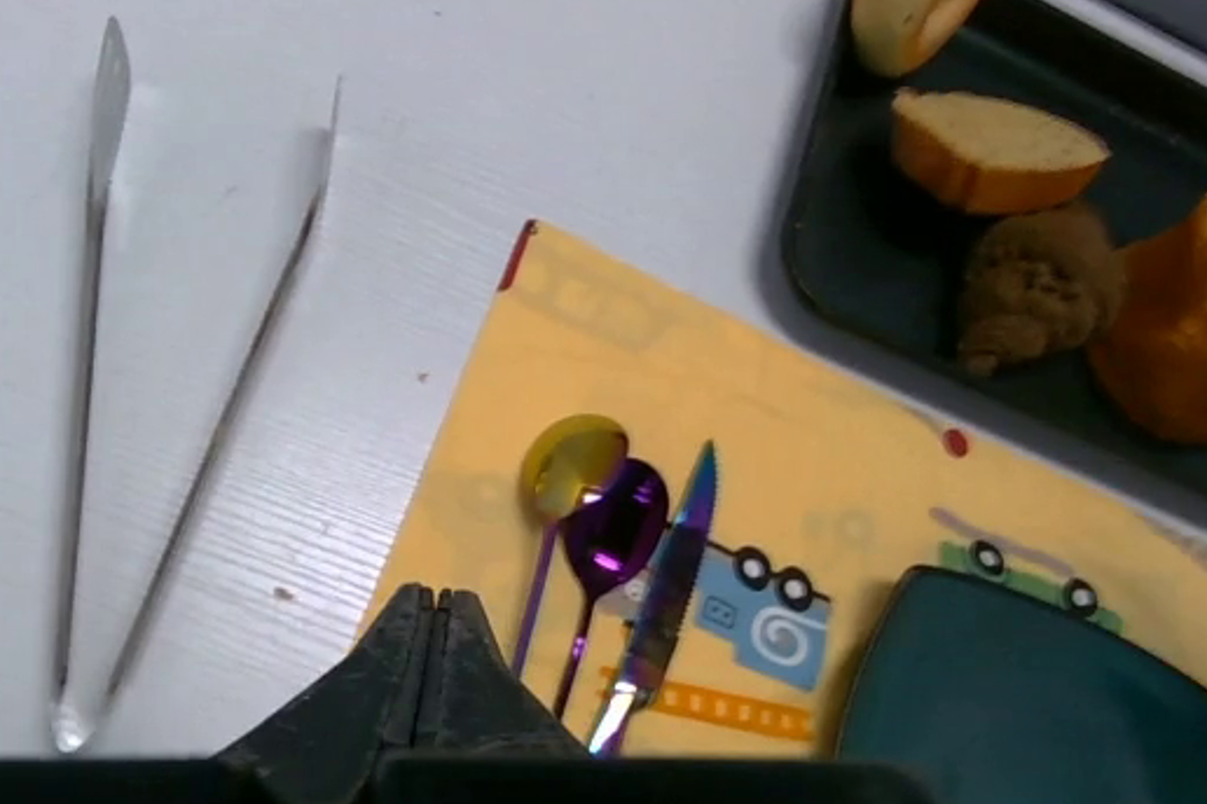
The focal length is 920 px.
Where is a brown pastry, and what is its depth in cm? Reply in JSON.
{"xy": [1042, 288], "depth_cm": 41.4}
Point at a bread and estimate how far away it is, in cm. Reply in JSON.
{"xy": [985, 153], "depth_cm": 42.5}
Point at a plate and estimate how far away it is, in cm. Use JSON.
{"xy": [1067, 753], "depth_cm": 38.2}
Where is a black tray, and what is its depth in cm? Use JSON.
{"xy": [871, 251], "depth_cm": 44.6}
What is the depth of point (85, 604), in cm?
32.8
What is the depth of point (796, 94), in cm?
46.0
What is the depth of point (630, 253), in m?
0.414
